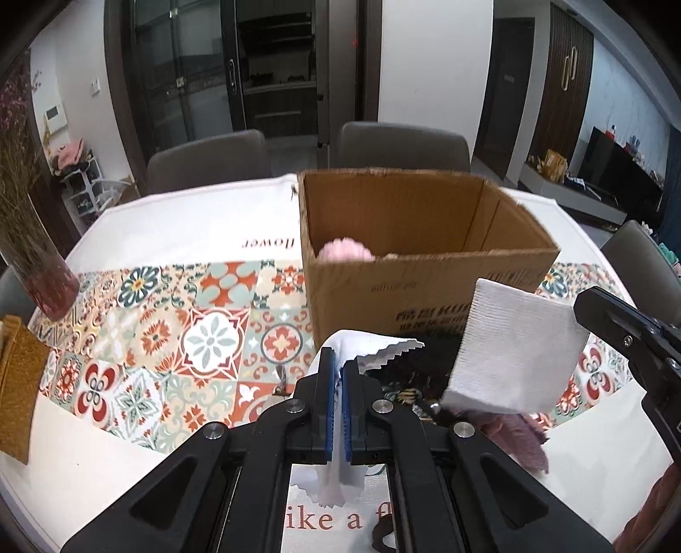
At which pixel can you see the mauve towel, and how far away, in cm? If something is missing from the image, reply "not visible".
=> (523, 438), 18 cm
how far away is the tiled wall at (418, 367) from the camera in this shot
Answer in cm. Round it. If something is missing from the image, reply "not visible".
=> not visible
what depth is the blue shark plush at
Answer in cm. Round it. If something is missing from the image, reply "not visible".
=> not visible
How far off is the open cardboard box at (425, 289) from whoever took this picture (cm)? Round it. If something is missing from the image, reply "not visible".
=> About 19 cm.
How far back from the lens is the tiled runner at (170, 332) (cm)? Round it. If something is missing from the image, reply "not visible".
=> That's 30 cm.
